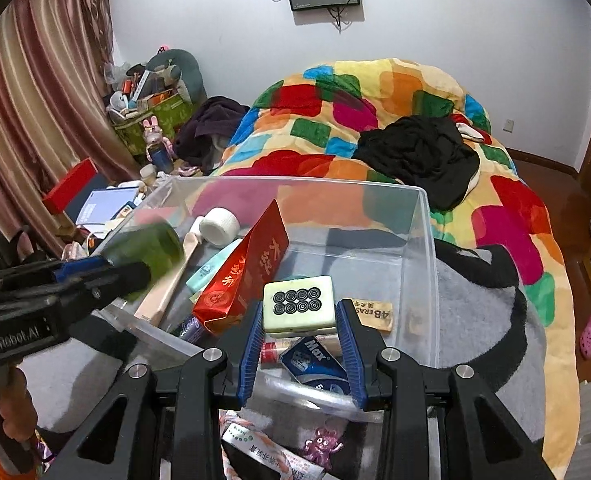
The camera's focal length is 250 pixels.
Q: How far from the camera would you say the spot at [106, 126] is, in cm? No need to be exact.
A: 133 cm
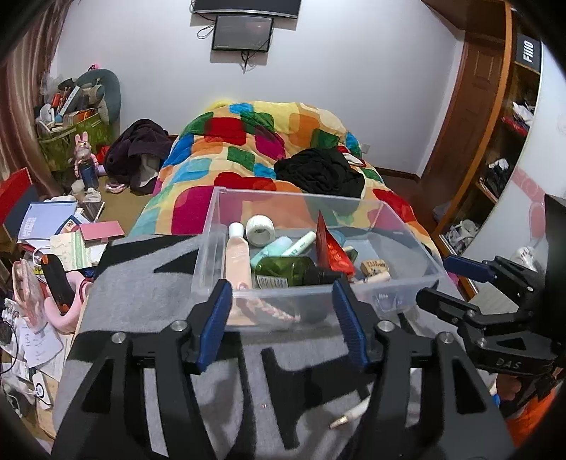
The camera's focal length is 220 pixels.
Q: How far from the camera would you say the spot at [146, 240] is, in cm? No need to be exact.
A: 28 cm
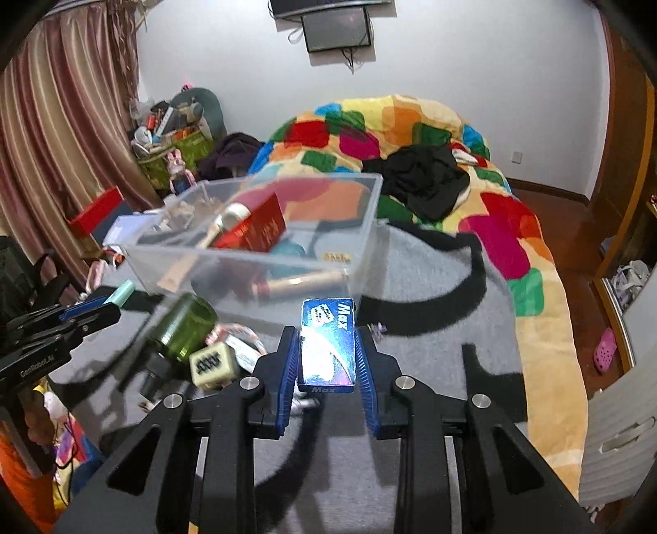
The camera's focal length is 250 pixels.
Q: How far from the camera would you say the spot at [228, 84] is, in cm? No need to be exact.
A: 139 cm
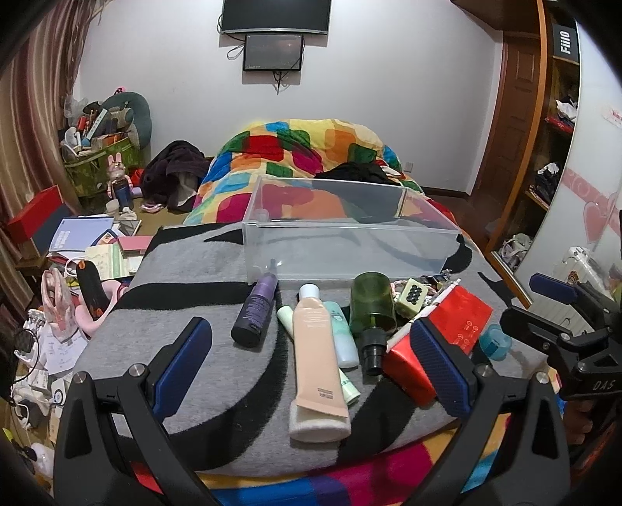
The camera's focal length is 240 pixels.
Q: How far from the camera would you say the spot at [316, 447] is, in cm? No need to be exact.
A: 12 cm
